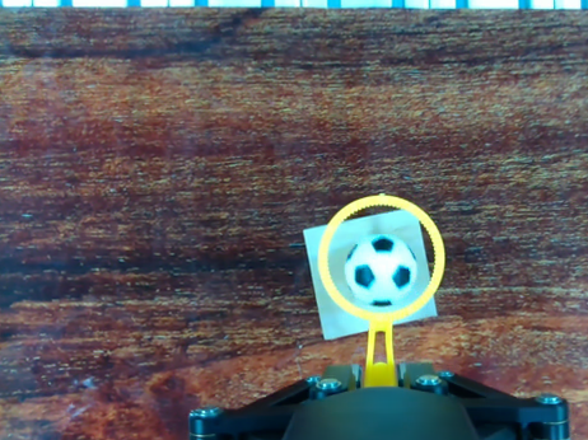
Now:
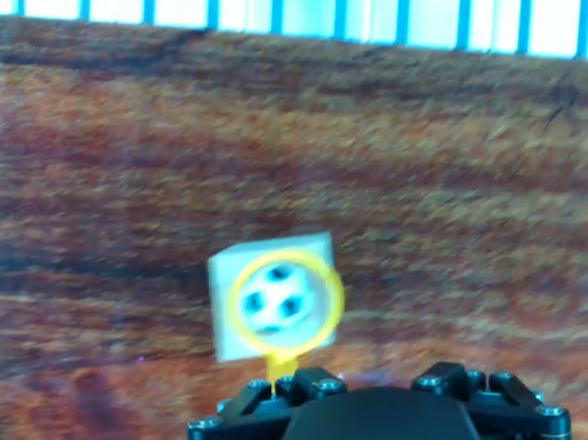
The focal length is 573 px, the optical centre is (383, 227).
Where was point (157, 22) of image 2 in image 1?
[210, 4]
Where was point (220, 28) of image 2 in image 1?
[276, 5]
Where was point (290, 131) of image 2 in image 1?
[356, 106]
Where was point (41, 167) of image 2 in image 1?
[98, 162]
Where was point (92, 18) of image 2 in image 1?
[142, 4]
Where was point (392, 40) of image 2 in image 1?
[454, 4]
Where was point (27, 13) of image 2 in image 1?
[74, 4]
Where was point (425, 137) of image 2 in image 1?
[497, 102]
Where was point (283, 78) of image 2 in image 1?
[344, 52]
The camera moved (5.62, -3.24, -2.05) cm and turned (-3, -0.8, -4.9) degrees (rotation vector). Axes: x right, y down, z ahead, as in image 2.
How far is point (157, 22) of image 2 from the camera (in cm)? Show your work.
In image 1: (210, 4)
Lens distortion: small
Without the rotation = (210, 4) rotated by (3, 0.8, 4.9) degrees = (236, -44)
Shift in x = 236 - 157 = 79 px
Pixels from centre = 236 - 383 = -147 px
Depth = (focal length * move right - pixels from centre * move ahead) / shift = (573 * 5.62 - (-147) * (-2.05)) / 79 = (3220.26 - 301.35) / 79 = 2918.91 / 79 = 36.9 cm
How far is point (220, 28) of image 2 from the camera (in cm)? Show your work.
In image 1: (276, 5)
Lens distortion: small
Without the rotation = (276, 5) rotated by (3, 0.8, 4.9) degrees = (303, -38)
Shift in x = 303 - 220 = 83 px
Pixels from centre = 303 - 383 = -80 px
Depth = (focal length * move right - pixels from centre * move ahead) / shift = (573 * 5.62 - (-80) * (-2.05)) / 83 = (3220.26 - 164) / 83 = 3056.26 / 83 = 36.8 cm
